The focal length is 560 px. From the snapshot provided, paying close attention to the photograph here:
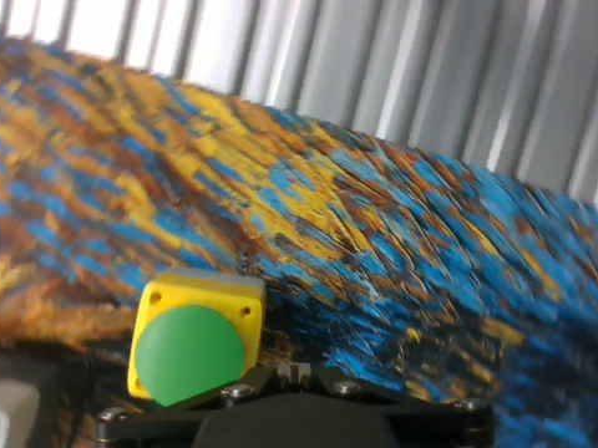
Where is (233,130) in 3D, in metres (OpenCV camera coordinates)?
(-0.045, -0.065, 0.389)

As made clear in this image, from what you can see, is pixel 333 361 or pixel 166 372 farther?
pixel 333 361

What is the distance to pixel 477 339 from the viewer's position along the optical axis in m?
0.401

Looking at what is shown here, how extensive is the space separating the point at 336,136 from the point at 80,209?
0.185 m

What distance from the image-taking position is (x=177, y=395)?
0.320 m

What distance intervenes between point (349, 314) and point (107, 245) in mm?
176

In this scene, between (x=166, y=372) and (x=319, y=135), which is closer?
(x=166, y=372)

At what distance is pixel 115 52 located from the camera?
1.259 feet

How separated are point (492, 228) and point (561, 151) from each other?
7.1 cm

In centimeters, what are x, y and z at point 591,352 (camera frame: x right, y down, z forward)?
(20.9, 9.2, 40.3)

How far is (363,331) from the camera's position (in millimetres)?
401

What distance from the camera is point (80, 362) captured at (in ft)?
1.318

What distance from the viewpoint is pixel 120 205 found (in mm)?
393

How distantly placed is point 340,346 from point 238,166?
0.482 ft

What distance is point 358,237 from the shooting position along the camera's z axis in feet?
1.296

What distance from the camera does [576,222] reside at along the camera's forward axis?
39.4 centimetres

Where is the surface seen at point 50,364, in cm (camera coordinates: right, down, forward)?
(-17.4, 9.8, 40.0)

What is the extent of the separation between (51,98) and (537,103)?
0.333 meters

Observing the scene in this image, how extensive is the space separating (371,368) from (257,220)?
134 millimetres

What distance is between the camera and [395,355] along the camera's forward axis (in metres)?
0.402
